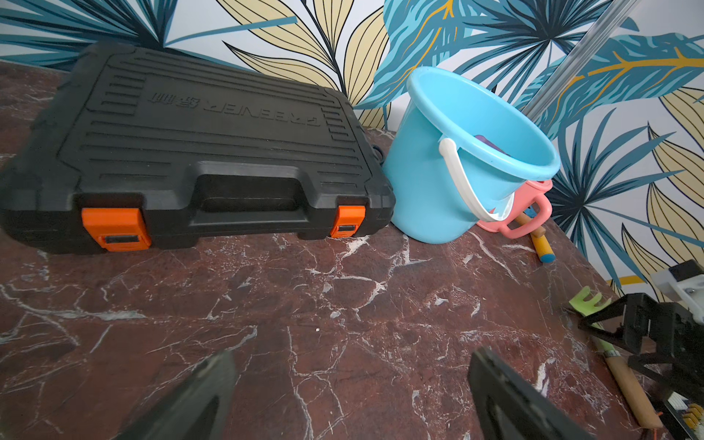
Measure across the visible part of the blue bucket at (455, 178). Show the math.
Physical span ~ 25.2 cm
Opposite edges: (409, 235), (500, 98)
Span in pixels = sqrt((500 - 409)**2 + (235 - 98)**2) = 164 px
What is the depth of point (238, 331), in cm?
24.3
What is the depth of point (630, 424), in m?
0.333
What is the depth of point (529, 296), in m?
0.418
